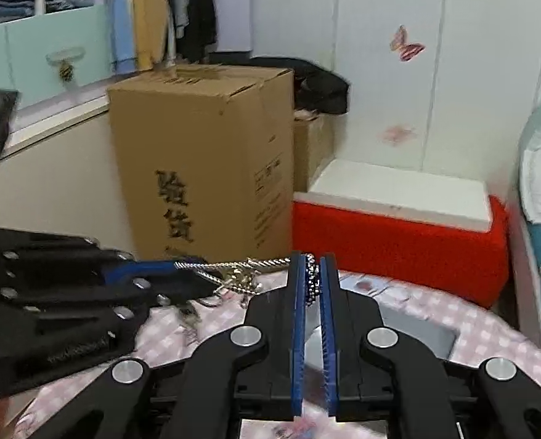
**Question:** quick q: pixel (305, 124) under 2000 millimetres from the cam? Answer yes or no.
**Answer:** yes

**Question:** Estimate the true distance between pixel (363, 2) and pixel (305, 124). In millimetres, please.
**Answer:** 518 millimetres

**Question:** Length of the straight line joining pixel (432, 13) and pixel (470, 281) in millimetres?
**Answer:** About 936 millimetres apart.

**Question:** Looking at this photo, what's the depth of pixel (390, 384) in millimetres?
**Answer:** Approximately 71 millimetres.

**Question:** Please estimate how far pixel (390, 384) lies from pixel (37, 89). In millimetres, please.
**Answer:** Approximately 1090 millimetres.

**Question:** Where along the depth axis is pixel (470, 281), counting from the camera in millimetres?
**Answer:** Estimated at 1147 millimetres.

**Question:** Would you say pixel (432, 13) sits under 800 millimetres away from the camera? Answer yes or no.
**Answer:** no

